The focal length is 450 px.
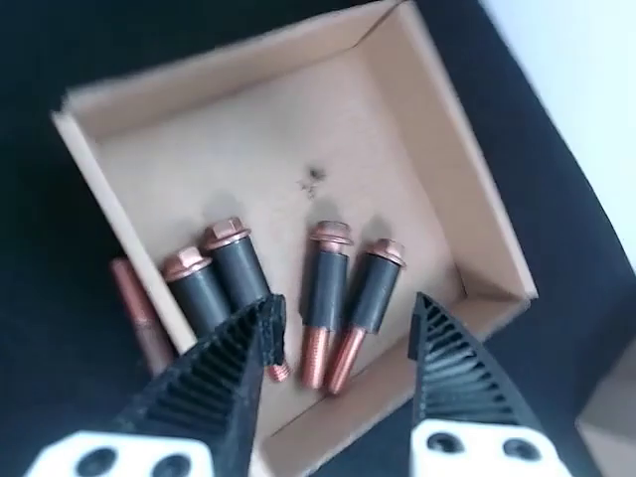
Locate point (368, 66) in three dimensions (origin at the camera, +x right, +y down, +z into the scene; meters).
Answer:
(0.029, -0.090, 0.244)

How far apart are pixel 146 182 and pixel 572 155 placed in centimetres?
27.7

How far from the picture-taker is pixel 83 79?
0.205 metres

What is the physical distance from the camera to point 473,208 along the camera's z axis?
9.25 inches

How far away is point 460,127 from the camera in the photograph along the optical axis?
22.1cm

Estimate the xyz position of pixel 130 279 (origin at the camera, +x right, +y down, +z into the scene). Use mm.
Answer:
(-76, 20, 188)

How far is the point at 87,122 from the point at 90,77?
0.044 m

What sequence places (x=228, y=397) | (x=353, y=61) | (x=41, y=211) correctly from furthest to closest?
(x=353, y=61) > (x=41, y=211) > (x=228, y=397)

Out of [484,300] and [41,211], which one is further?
[484,300]

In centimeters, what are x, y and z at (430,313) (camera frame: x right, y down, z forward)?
(3.1, 2.2, 12.2)

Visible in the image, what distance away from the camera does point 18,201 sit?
0.631ft

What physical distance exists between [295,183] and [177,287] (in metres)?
0.080

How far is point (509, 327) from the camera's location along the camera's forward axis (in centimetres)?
27.9

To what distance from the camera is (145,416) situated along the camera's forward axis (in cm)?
8.4

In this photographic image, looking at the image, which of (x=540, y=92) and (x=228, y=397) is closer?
(x=228, y=397)

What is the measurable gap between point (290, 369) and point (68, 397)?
0.098 m

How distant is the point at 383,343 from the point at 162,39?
0.190m

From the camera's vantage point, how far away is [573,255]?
30.4 cm

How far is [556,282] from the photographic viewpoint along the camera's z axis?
296mm

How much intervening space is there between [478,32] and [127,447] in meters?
0.301

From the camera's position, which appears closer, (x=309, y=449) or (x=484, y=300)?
(x=309, y=449)

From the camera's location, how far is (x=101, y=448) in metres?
0.075

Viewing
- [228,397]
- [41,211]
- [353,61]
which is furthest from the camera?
[353,61]
